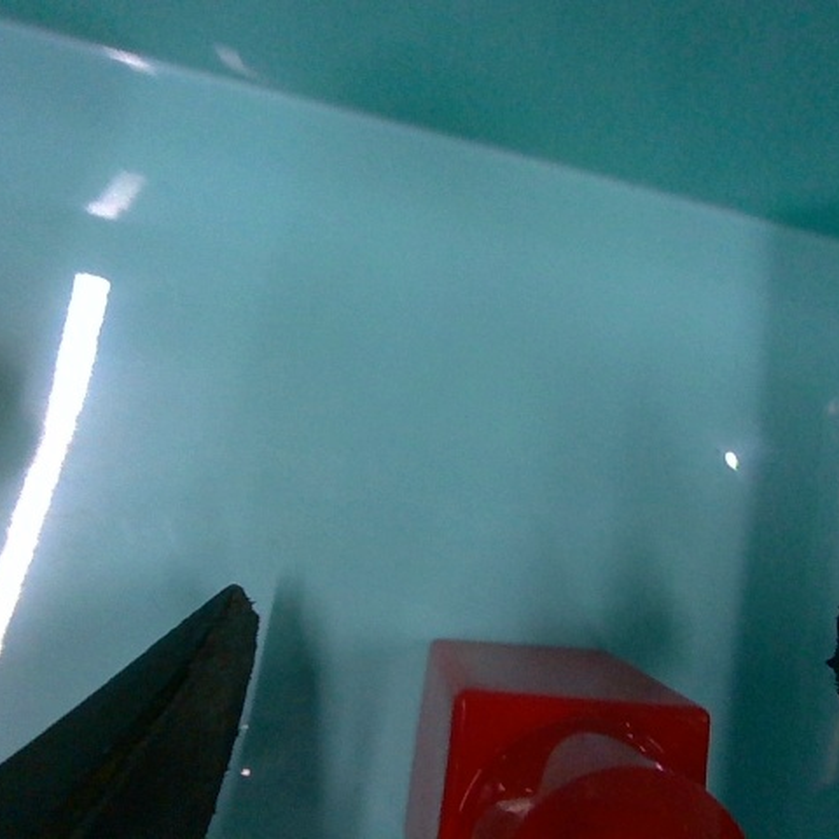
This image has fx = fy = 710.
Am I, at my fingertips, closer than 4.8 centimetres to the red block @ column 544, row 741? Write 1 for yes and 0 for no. 1
